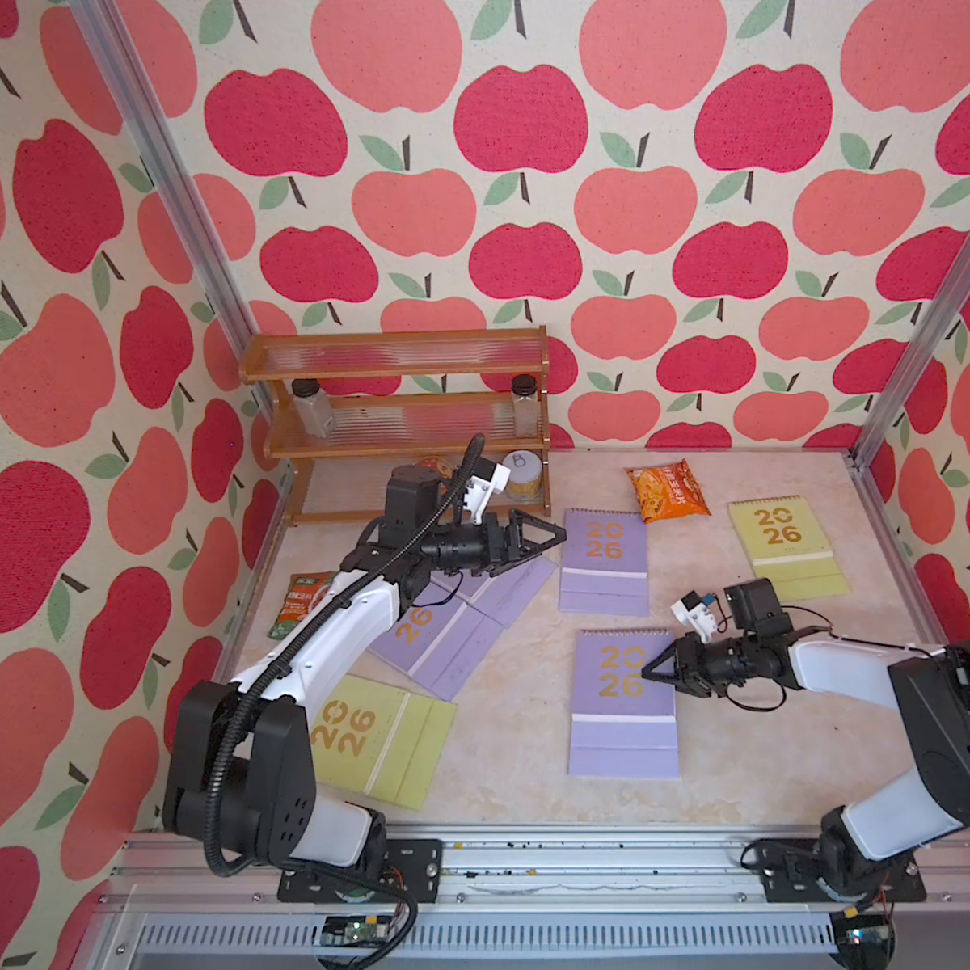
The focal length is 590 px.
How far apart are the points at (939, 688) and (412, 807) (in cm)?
65.2
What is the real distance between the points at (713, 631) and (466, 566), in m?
0.381
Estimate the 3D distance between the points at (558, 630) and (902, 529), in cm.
71.0
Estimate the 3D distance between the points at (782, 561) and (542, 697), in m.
0.490
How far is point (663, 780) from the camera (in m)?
0.826
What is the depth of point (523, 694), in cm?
90.7
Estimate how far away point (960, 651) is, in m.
0.508
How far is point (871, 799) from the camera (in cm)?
61.4
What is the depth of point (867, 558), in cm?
106.8
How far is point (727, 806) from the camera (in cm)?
80.8
